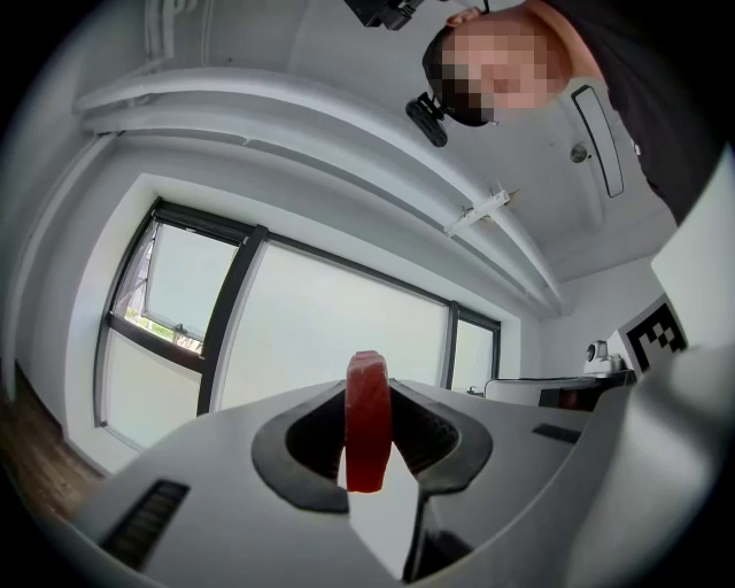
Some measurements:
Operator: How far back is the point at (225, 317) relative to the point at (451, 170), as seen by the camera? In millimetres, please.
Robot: 152 millimetres
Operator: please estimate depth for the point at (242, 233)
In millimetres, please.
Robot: 905 millimetres
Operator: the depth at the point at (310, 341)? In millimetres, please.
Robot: 1023 millimetres
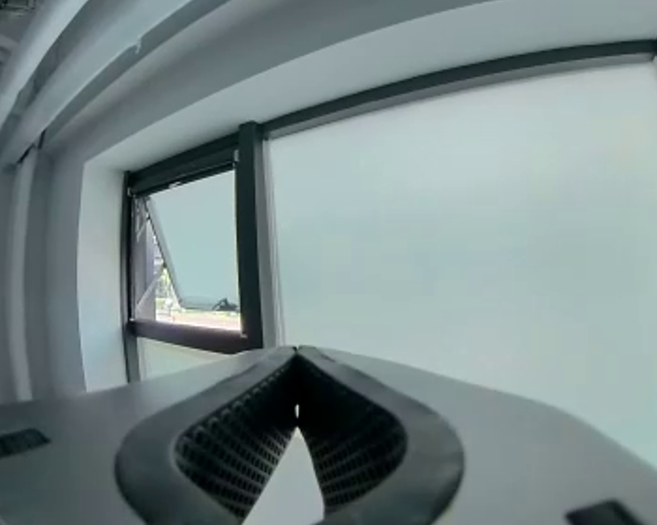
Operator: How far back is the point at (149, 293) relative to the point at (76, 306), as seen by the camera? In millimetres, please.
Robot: 333 millimetres
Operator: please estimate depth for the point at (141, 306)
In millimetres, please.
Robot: 1408 millimetres
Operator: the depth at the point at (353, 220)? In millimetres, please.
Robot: 975 millimetres
